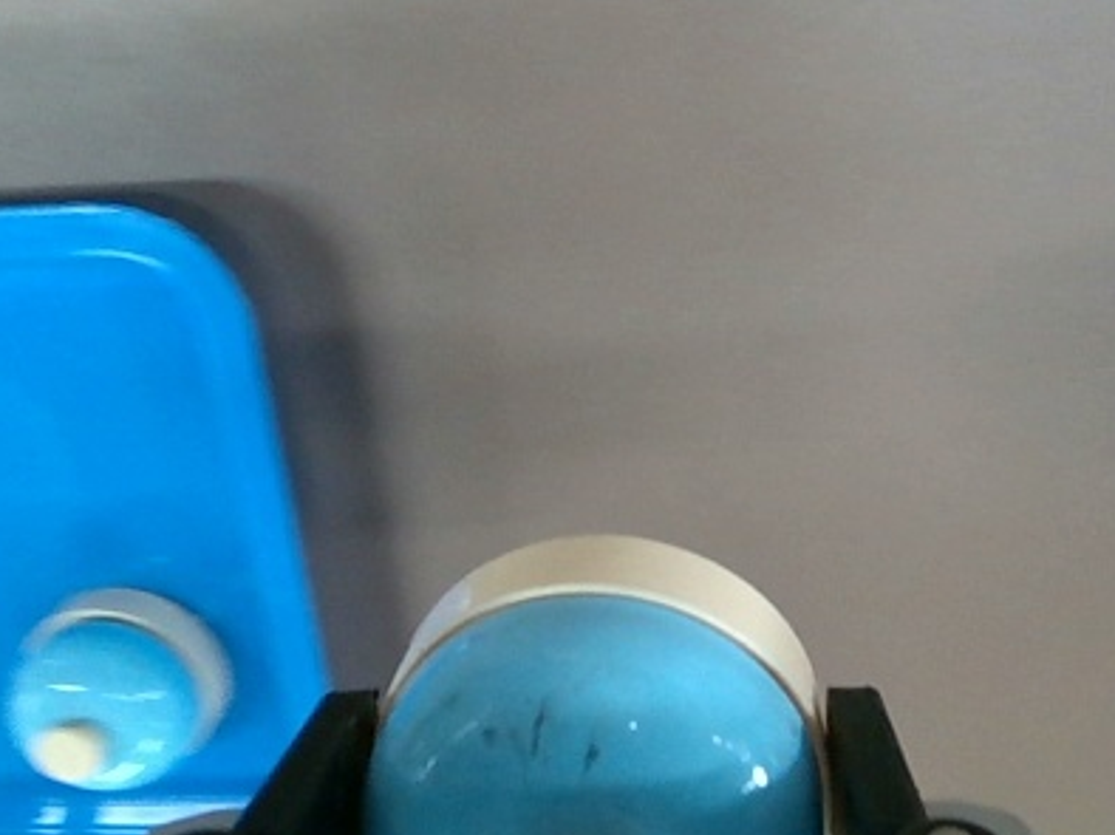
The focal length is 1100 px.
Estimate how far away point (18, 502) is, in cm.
35.0
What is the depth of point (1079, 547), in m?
0.332
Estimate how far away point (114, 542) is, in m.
0.353
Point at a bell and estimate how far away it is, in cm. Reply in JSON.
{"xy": [592, 782], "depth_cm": 12.3}
